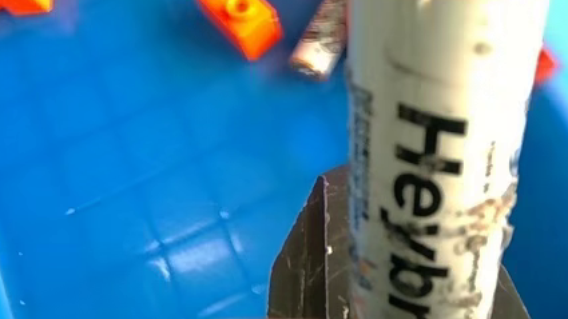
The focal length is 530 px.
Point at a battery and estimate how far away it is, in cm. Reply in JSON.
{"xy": [447, 15], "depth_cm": 5.2}
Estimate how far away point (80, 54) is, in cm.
20.1
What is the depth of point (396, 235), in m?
0.066
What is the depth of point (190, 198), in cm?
18.0
